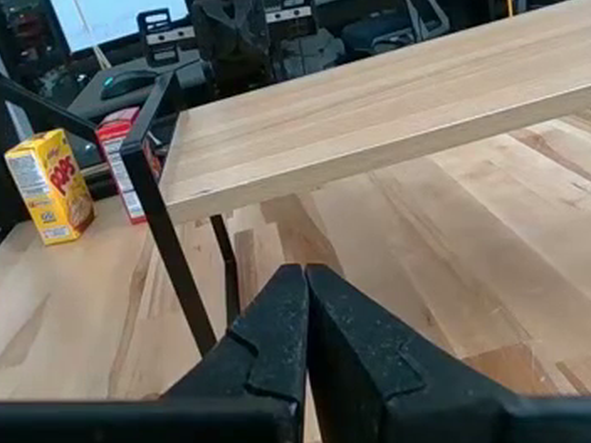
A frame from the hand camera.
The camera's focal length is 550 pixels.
Before I pick it up, is the yellow cereal box near (42, 165) wider than 3 cm? Yes or no?

yes

What's the physical length of the yellow cereal box near (42, 165)? Round it.

13 cm

What depth does the camera see the yellow cereal box near (42, 165) at? Round it.

62 cm

